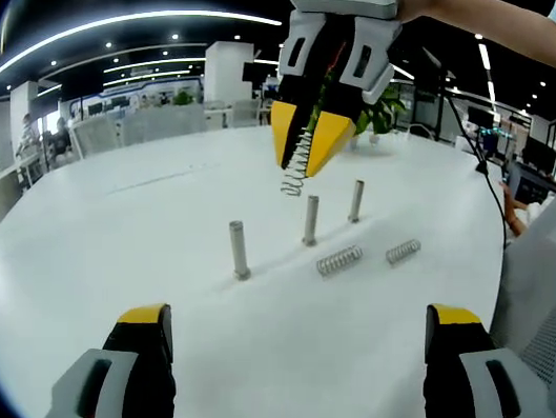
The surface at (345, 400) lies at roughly 4.0 inches from the camera.
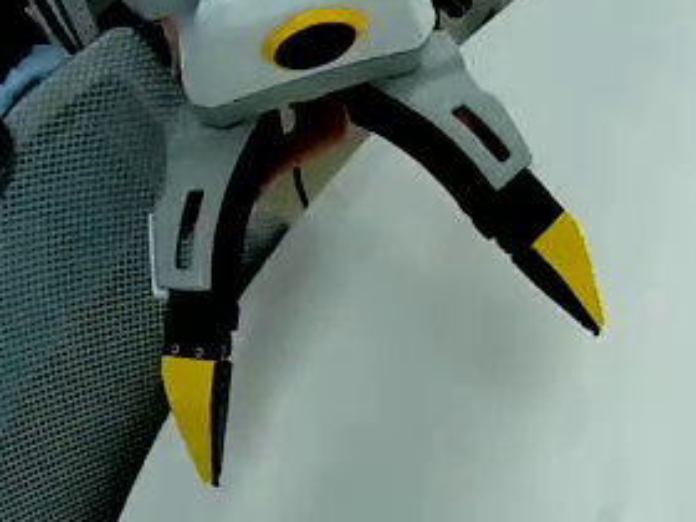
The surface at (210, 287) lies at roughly 7.0 inches from the camera.
